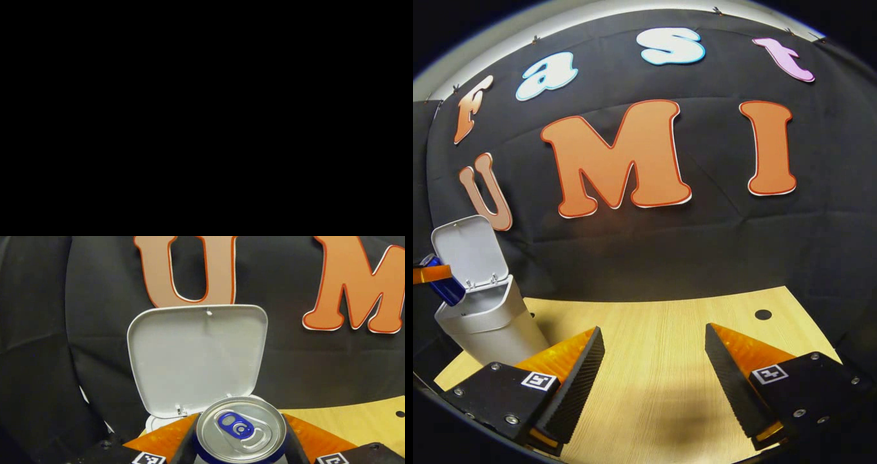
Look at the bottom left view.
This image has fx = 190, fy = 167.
Query: Is point (x=385, y=352) further away from the camera than the pop can located at (x=240, y=430)? Reply YES or NO.
Result: YES
Query: What's the camera depth reading for point (x=143, y=365)? [millimeters] Roughly is fine.
Result: 242
Query: In three-dimensional space, how far apart are point (x=359, y=250) and point (x=168, y=394)? [millimeters] Roughly is fine.
Result: 578
Query: nearer the camera? point (x=324, y=379) or point (x=114, y=352)
Result: point (x=324, y=379)
Query: What's the distance from my viewpoint to point (x=359, y=250)? [millimeters] Roughly is fine.
Result: 267
Query: How far away from the viewer does point (x=168, y=394) sit? [millimeters] Roughly is fine.
Result: 284
Query: Estimate the camera's range to point (x=116, y=321). [millimeters] Roughly is fine.
Result: 558
